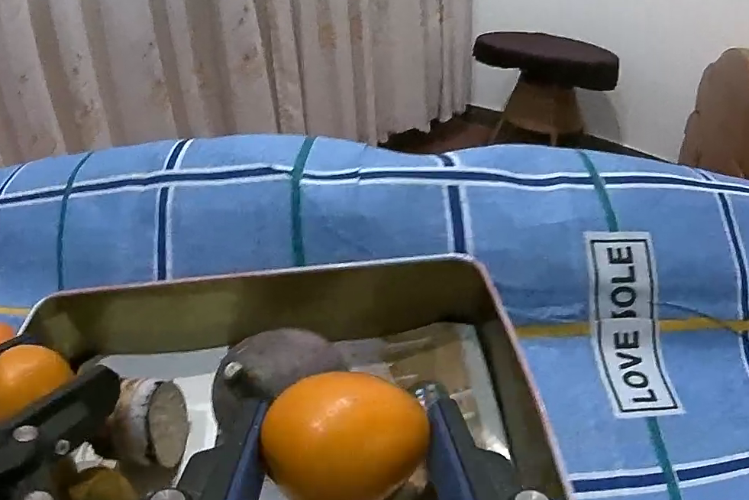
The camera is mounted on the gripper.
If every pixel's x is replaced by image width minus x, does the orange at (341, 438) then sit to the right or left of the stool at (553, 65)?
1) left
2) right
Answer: 2
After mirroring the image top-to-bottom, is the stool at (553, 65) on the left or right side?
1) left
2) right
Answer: 2
